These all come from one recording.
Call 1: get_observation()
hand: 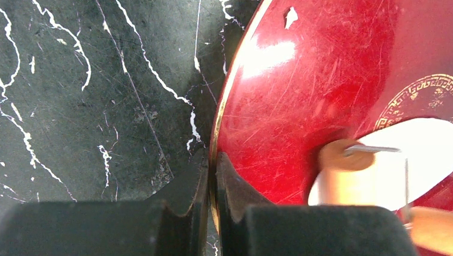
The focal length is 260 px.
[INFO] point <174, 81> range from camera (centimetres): 12.5
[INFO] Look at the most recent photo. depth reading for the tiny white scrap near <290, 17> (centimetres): 12.2
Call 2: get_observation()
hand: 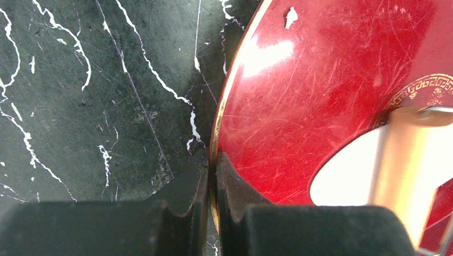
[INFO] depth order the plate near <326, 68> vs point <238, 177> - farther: plate near <326, 68>
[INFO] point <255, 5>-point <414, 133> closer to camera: point <255, 5>
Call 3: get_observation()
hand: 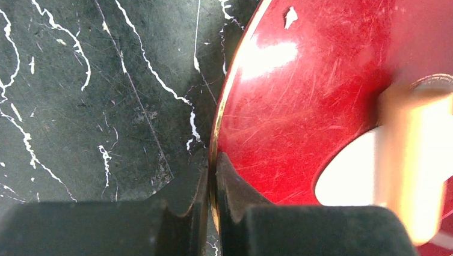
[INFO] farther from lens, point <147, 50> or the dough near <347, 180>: dough near <347, 180>
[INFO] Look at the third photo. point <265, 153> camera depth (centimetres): 15.7
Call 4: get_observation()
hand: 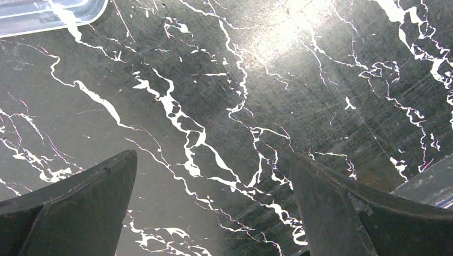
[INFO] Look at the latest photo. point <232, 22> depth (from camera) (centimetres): 20.0
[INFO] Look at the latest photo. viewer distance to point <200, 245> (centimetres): 30.7
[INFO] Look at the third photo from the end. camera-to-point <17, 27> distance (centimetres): 9.8
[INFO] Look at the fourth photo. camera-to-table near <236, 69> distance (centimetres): 21.7
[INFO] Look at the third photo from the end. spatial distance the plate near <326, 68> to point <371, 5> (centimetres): 3.6
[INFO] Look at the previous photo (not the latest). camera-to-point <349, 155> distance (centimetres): 17.7
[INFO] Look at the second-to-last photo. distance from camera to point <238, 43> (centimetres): 11.4
